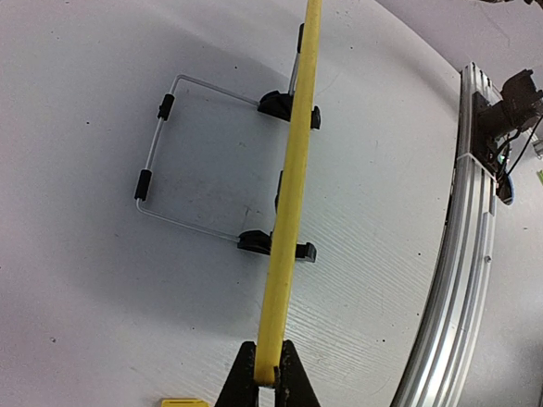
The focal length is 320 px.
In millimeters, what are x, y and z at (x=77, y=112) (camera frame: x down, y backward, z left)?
(-91, -270, 198)

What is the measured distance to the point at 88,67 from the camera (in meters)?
0.287

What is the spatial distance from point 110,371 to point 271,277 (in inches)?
9.12

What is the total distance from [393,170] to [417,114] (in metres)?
0.142

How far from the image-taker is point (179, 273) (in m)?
0.263

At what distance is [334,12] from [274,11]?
127 millimetres

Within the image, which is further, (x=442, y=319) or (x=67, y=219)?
(x=442, y=319)

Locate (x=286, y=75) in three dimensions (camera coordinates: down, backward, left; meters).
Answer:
(-0.164, -0.381, -0.020)

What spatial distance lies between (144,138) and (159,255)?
11.6cm

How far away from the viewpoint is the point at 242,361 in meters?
0.080

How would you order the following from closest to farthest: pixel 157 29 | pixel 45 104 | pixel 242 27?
1. pixel 45 104
2. pixel 157 29
3. pixel 242 27

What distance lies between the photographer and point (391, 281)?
341mm

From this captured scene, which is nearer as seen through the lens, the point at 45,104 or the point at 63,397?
the point at 63,397

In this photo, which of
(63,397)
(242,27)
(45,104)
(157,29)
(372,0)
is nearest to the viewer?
(63,397)

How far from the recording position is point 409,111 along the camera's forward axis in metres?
0.454

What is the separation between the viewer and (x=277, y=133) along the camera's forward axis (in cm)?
34.6

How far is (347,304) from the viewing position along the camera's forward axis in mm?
312

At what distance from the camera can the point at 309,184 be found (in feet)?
1.116

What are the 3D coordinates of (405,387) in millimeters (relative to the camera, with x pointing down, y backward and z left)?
(216, -303, -155)

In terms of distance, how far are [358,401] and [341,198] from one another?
228mm

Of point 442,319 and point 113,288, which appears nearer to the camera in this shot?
point 113,288

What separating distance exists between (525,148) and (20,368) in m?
0.939

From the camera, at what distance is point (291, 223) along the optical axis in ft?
0.255
